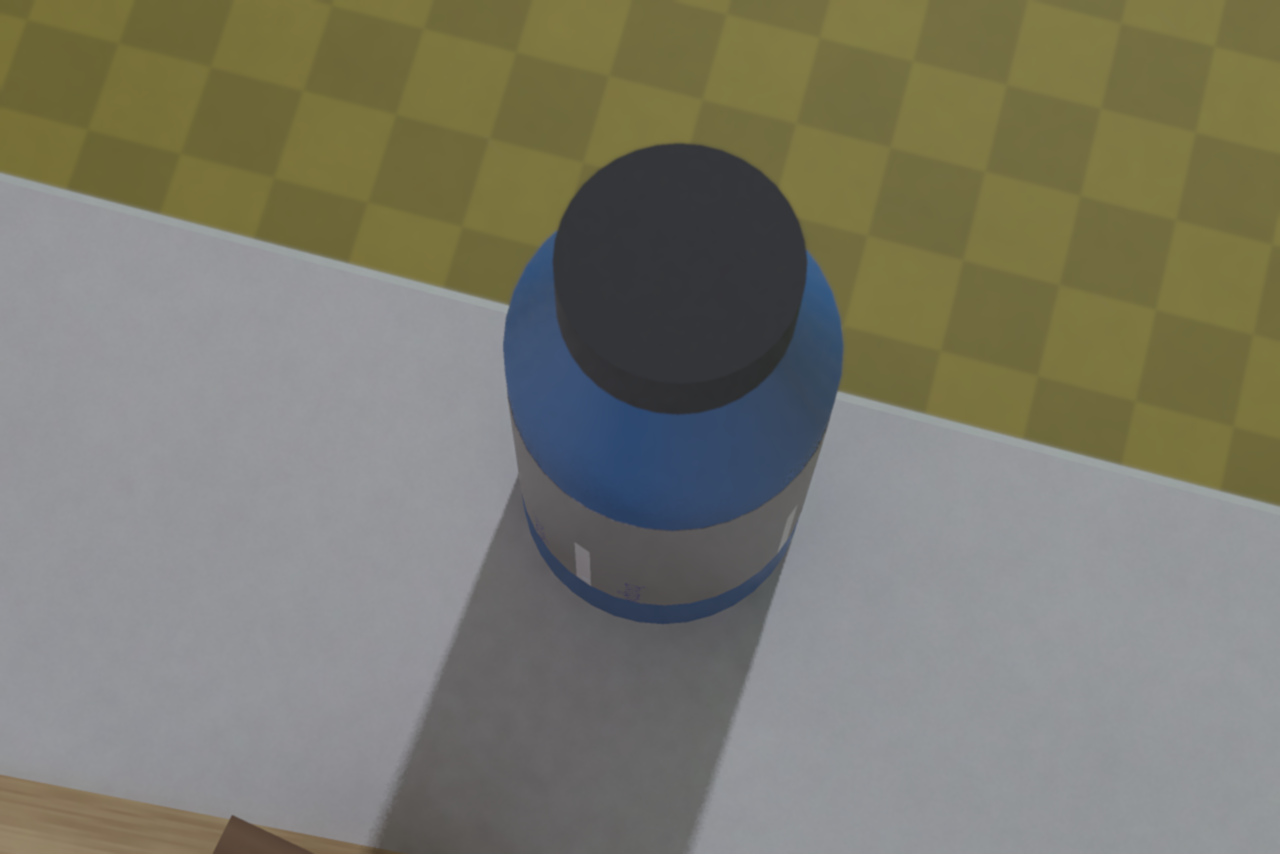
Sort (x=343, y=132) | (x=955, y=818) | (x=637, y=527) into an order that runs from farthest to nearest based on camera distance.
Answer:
1. (x=343, y=132)
2. (x=955, y=818)
3. (x=637, y=527)

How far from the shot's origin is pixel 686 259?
28.7 cm

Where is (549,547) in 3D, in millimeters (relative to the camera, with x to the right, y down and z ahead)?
(-14, 18, 368)

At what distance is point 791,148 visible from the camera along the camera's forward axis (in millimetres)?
1179

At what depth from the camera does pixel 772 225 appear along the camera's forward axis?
289 millimetres

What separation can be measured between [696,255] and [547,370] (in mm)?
29

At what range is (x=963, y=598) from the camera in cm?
38.5

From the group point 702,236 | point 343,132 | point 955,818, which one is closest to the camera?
point 702,236

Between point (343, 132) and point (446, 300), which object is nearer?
point (446, 300)

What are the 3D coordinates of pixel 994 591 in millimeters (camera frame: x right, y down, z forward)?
(56, 26, 385)

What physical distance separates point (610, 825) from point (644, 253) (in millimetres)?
119

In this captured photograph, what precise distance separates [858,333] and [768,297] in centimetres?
87.2

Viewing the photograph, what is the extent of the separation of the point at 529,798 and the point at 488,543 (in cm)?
4.1

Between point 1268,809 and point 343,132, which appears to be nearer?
point 1268,809

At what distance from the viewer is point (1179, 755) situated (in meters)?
0.378

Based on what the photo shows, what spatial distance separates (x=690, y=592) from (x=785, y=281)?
0.281 feet

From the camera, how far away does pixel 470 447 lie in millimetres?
390

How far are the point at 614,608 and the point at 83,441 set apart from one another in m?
0.090

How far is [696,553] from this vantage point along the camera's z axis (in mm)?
336

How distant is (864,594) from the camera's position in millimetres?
385

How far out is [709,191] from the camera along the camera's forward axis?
0.290 m

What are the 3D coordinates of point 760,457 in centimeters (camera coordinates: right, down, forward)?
(1.5, 0.4, 30.9)
